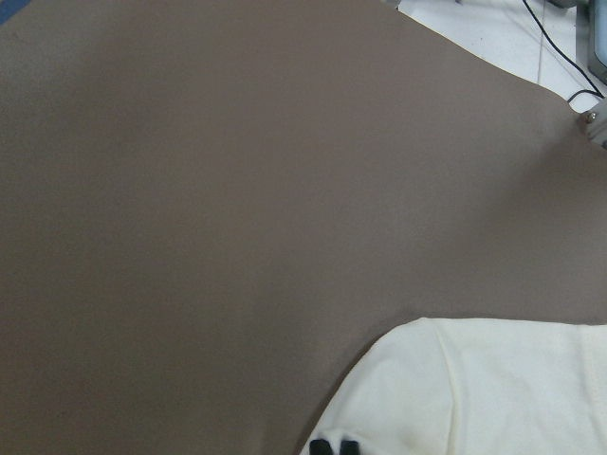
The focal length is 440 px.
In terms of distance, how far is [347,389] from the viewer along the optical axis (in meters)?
0.199

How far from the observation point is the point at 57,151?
0.683 ft

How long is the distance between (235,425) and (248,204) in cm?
10.5

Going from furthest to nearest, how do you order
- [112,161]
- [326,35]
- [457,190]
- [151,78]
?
[326,35]
[457,190]
[151,78]
[112,161]

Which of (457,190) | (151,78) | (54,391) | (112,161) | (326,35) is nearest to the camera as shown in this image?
(54,391)

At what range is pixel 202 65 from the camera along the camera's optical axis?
0.259 meters

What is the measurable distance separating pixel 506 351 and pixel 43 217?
241mm

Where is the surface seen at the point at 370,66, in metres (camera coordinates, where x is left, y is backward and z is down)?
(-0.046, -0.307, -0.114)

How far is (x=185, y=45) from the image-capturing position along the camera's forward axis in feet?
0.857

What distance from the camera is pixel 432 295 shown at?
0.242 meters

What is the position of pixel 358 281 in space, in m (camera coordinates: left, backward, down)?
(-0.028, -0.231, 0.027)

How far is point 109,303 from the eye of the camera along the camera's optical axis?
18.7 centimetres

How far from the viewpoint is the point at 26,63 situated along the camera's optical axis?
0.223 meters

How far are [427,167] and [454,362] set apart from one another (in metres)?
0.122

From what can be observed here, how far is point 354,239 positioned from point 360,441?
0.330 feet

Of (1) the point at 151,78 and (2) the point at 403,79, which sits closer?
(1) the point at 151,78

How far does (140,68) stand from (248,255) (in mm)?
123

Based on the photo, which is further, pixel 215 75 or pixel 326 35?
pixel 326 35

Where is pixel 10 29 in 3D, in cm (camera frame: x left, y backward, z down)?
(15.3, -22.8, -10.4)

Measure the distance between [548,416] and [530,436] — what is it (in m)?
0.018

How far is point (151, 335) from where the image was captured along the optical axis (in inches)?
7.37

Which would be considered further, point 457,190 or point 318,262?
point 457,190

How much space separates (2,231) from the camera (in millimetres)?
185
